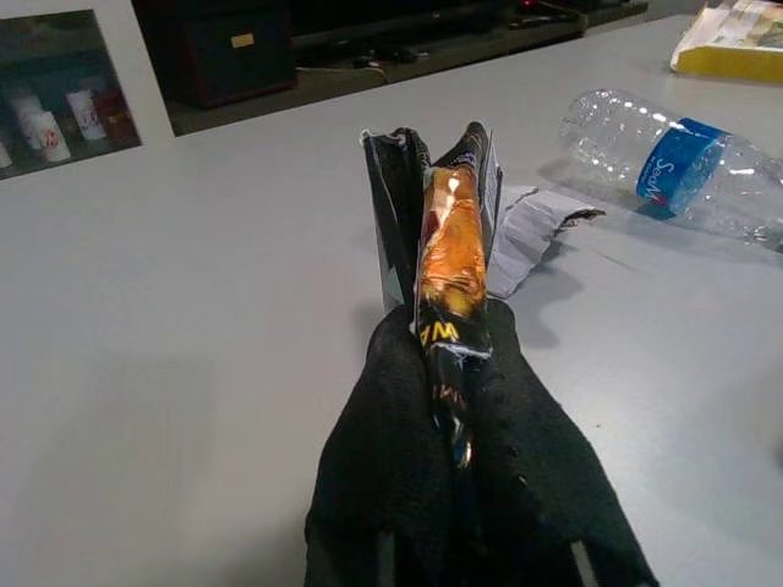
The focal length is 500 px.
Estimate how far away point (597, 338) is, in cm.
23.2
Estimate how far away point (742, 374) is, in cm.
20.7
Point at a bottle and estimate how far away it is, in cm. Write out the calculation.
Pixel: (686, 173)
Opposite edges: (661, 210), (696, 122)
Apparent span = sqrt((696 - 661)^2 + (210 - 122)^2) = 95 px
True span: about 5.4 cm
Depth = focal length * true span / apparent span = 500 * 5.4 / 95 = 28.4 cm
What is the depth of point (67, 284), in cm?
29.4
